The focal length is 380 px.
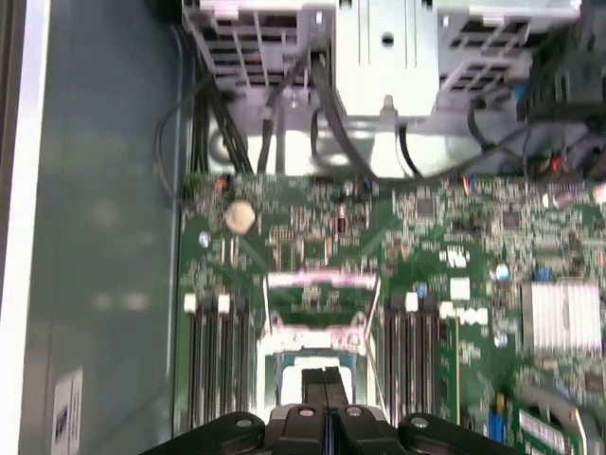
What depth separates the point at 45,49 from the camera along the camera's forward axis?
0.103 m

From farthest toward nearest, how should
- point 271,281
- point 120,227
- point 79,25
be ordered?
point 271,281 > point 120,227 > point 79,25

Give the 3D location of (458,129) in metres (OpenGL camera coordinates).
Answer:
(0.114, 0.073, -0.269)

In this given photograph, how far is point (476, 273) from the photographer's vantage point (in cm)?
24.7

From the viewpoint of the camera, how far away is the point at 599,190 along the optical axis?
0.825 ft

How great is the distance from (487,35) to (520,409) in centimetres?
20.9

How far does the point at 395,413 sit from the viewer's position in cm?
23.7

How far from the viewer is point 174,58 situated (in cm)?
23.7

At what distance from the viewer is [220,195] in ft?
0.820

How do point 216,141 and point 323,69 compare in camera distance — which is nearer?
point 323,69

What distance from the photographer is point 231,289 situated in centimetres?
24.5

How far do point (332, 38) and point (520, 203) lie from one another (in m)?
0.166

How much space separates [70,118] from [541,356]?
0.289 meters

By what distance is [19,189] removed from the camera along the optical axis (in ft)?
0.322

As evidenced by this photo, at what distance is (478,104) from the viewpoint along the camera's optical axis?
10.74 inches

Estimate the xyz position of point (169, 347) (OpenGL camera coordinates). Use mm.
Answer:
(-82, -72, -234)

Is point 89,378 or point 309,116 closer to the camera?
point 89,378

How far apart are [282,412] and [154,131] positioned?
0.166 metres

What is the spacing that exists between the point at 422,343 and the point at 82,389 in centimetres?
18.8

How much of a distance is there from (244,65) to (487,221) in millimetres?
187

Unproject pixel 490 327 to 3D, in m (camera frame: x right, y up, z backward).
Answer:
(0.124, -0.063, -0.245)

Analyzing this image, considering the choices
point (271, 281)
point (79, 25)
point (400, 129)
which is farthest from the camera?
point (400, 129)
